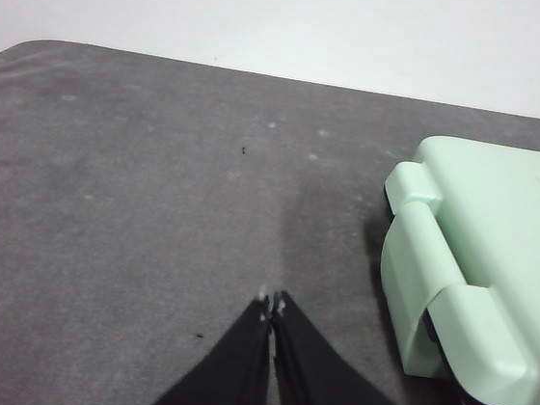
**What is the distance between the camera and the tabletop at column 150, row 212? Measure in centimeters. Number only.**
34.6

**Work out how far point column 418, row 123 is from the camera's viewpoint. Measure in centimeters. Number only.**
61.3

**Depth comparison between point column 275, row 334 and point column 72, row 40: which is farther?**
point column 72, row 40

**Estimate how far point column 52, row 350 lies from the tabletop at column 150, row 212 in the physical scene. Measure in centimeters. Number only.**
13.4

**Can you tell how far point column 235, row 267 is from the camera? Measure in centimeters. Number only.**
30.9

